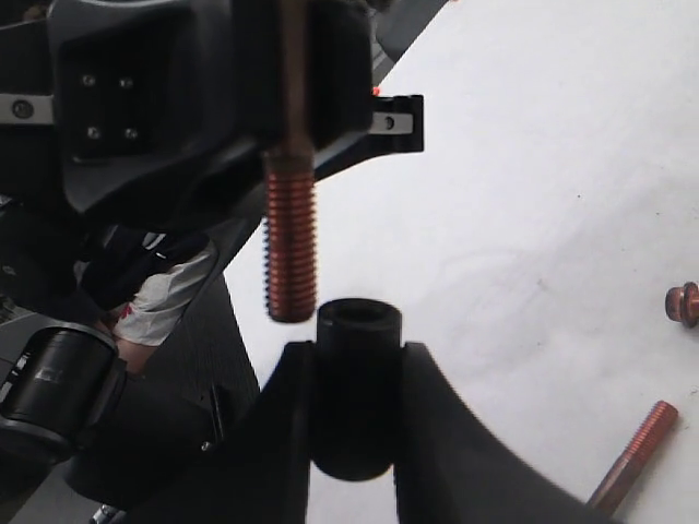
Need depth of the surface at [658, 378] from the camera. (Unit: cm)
The surface at [658, 378] appears at a camera distance of 23.3 centimetres.
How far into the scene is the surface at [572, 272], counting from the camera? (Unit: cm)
From the viewpoint of this photo, the surface at [572, 272] is 29.9 centimetres away.
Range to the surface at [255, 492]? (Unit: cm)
Seen from the camera, the surface at [255, 492] lies at a depth of 6.9 centimetres.
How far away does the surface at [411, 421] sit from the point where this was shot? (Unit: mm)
Along the camera's viewing axis, the surface at [411, 421] is 95 millimetres out.
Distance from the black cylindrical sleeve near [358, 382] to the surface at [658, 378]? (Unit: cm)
The estimated distance from the black cylindrical sleeve near [358, 382] to the surface at [658, 378] is 18.4 centimetres.
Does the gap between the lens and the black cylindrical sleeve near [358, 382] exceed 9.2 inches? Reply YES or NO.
NO.
